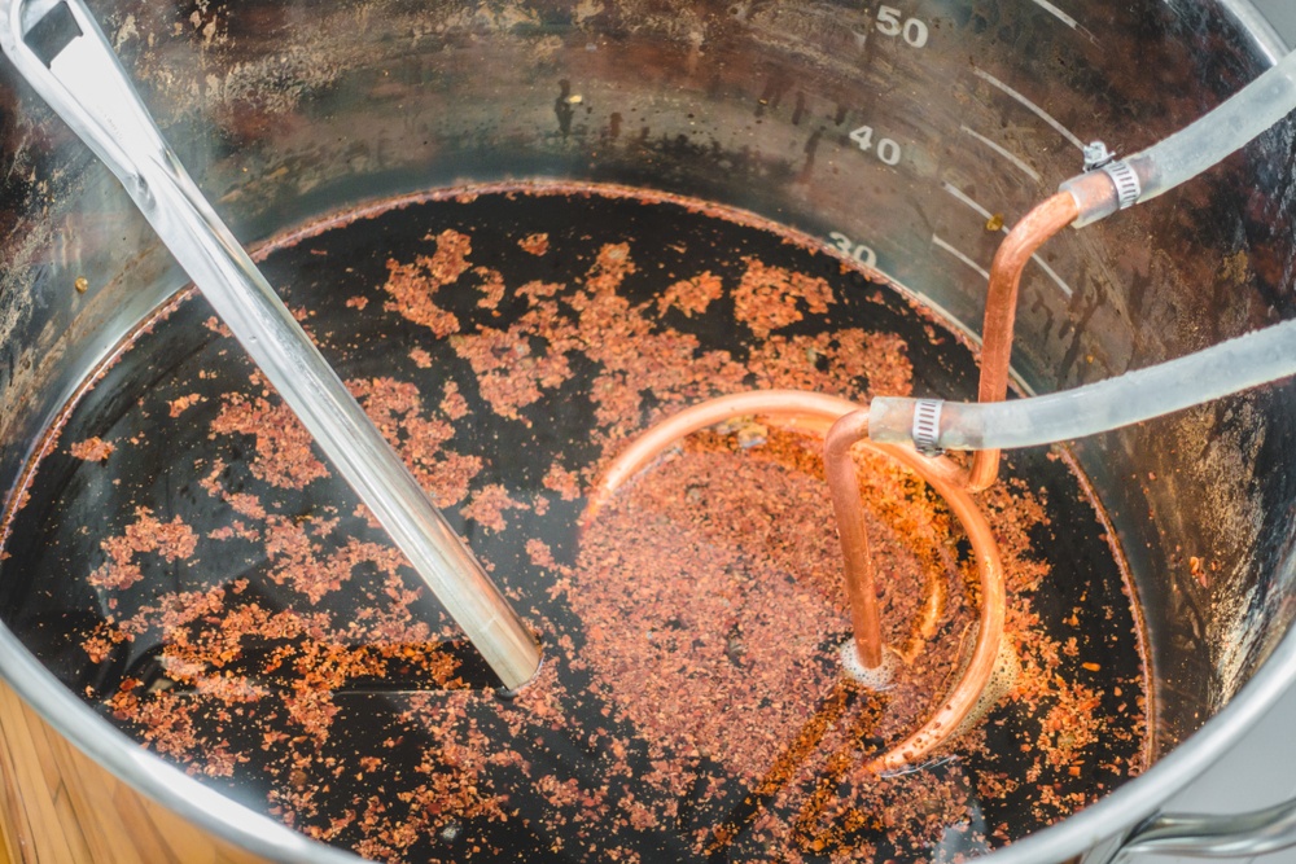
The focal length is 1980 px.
<question>Depth reading at the copper tubing at [924, 468]?</question>
<answer>72.4 cm</answer>
